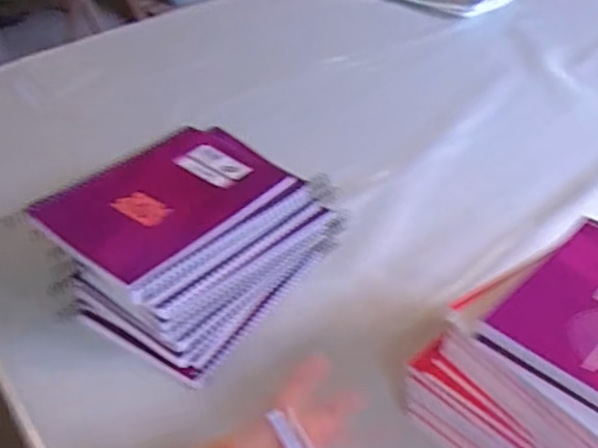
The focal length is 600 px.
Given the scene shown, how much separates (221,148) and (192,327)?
209mm

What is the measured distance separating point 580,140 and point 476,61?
262 mm

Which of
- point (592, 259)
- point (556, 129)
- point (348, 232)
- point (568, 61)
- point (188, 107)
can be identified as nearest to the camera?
point (592, 259)

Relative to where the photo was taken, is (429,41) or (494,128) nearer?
(494,128)

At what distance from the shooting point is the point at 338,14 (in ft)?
4.337

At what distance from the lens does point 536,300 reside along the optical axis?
1.349 ft

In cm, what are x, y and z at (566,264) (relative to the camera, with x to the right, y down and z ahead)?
(19.4, 3.0, 43.6)

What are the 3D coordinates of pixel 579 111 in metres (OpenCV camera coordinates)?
(0.406, -0.162, 0.870)

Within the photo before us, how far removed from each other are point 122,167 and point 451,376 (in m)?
0.375

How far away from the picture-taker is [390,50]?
106.8 cm

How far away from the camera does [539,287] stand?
0.422 meters

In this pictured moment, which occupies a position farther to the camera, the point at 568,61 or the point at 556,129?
the point at 568,61

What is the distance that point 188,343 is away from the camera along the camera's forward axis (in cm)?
53.1

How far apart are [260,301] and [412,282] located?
16.3 cm

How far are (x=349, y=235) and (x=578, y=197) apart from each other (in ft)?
0.915

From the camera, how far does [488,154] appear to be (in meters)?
0.780

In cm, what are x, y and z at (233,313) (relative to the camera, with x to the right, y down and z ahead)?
(-6.1, 8.3, 56.0)

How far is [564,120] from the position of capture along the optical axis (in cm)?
84.9

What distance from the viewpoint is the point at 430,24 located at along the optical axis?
3.652ft

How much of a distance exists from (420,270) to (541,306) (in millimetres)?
240

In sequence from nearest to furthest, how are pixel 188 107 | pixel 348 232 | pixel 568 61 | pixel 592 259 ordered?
pixel 592 259 → pixel 348 232 → pixel 568 61 → pixel 188 107

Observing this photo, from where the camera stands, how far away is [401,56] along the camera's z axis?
1052 millimetres
